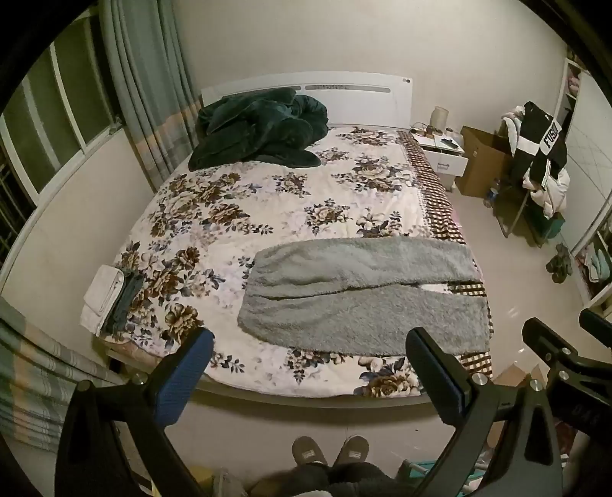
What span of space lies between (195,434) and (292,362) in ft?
2.71

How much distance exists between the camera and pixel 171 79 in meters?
1.26

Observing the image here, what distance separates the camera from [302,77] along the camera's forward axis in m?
1.56

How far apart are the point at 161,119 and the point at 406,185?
1858mm

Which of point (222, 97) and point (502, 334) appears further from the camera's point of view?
point (222, 97)

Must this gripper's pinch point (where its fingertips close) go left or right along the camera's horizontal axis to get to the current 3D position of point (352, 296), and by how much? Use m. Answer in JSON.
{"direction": "right", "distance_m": 0.154}

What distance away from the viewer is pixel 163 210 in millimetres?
1185

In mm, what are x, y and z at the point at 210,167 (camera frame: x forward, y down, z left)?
(1432, -634, 683)

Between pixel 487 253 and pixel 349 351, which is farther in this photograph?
pixel 487 253

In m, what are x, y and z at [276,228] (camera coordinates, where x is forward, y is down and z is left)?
(1.046, -0.135, 0.146)

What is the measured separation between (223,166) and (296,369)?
133.2 centimetres

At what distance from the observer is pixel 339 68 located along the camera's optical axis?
147.9 centimetres

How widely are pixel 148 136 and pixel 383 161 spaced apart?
169.2 cm

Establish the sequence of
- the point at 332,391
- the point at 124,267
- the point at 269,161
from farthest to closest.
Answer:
the point at 269,161 → the point at 124,267 → the point at 332,391

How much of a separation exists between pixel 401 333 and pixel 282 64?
2140mm

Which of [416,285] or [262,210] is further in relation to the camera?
[262,210]

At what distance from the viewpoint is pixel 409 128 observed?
5.874 feet

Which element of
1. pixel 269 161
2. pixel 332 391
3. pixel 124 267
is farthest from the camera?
pixel 269 161

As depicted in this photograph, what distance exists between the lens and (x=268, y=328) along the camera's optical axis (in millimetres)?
773

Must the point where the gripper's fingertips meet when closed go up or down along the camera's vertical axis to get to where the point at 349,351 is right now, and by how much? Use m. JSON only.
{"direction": "down", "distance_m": 0.270}

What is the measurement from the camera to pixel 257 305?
0.82 m

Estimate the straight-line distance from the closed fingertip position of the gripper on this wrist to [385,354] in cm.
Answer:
69.1

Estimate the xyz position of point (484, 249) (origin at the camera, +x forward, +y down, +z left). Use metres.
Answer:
(1.540, -0.074, -1.444)

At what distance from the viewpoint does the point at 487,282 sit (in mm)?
1354

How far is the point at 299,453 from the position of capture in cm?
83.5

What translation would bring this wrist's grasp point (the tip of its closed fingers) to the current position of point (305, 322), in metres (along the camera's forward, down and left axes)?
(0.648, 0.182, 0.014)

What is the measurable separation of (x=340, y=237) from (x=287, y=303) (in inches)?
14.59
